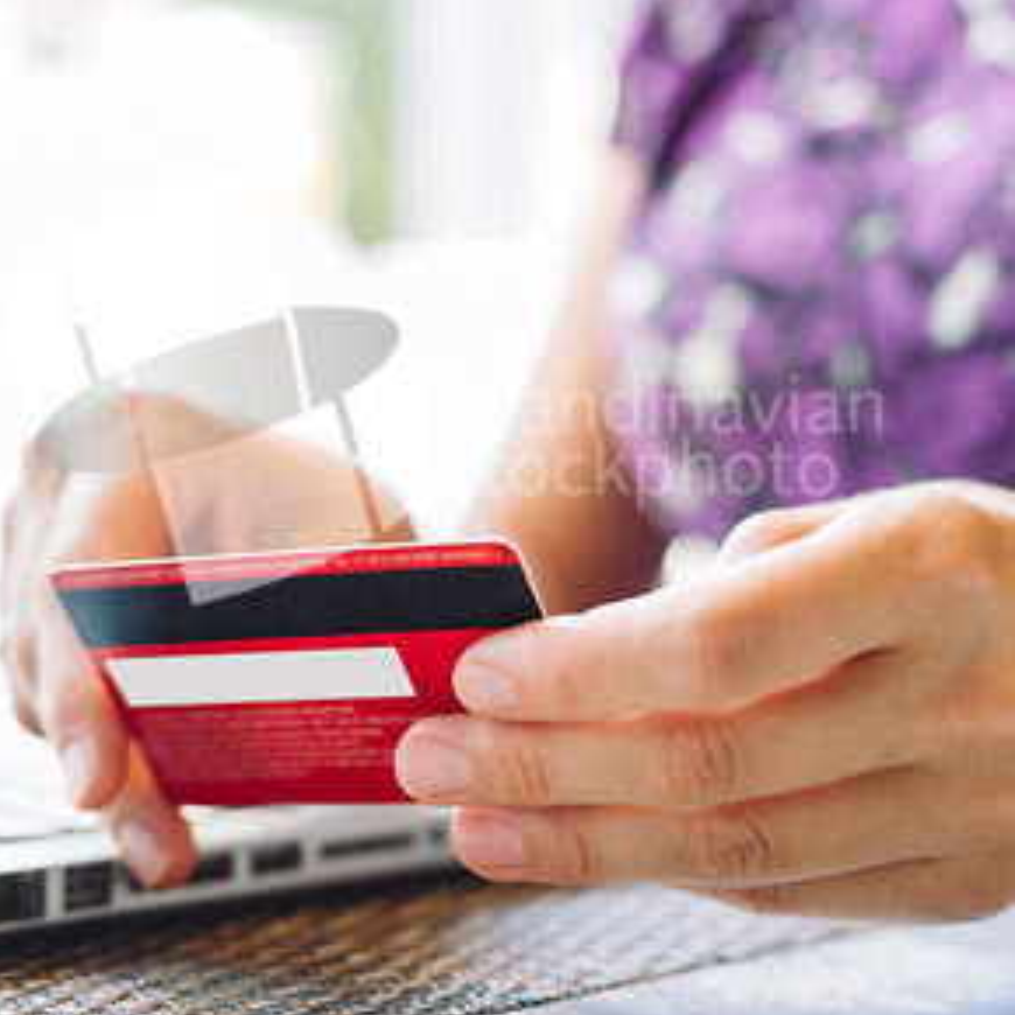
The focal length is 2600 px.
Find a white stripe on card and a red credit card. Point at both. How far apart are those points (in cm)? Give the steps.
White stripe on card: pixel (260, 677), depth ≈ 47.8 cm
Red credit card: pixel (288, 659), depth ≈ 47.0 cm
Offset across the image ≈ 0.7 cm
Depth offset = 47.8 - 47.0 = 0.8 cm
Total distance = √(offset across the image² + depth offset²) = √(0.7² + 0.8²) = 1.1 cm
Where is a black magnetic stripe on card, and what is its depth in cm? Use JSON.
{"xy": [306, 607], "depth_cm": 45.6}
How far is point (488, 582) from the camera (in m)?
0.440
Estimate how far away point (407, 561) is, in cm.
44.0
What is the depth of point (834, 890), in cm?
47.6
